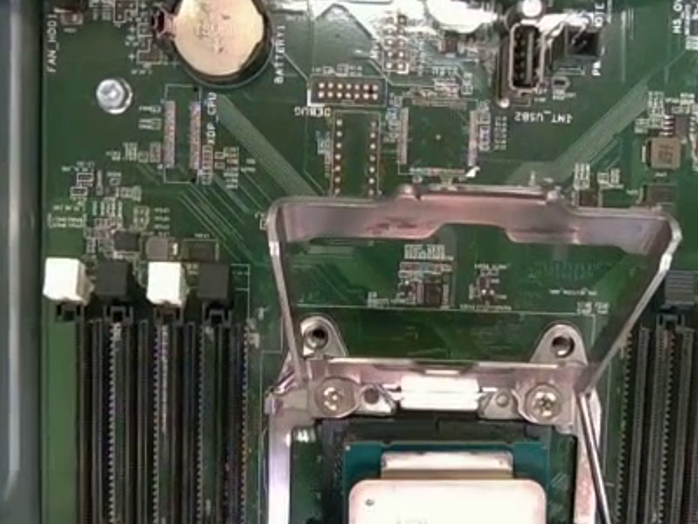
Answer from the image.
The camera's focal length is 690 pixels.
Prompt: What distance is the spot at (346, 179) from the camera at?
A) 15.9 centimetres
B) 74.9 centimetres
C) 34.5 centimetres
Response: A)

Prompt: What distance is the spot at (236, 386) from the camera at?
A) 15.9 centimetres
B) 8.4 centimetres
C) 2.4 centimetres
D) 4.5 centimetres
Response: A)

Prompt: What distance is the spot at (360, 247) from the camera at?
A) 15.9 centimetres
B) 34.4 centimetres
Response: A)

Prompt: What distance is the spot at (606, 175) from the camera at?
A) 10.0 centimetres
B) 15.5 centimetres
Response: B)

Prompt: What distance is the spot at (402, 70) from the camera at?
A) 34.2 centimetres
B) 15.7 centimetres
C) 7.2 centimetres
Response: B)

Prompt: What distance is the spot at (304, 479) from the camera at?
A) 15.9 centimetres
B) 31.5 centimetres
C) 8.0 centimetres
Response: A)

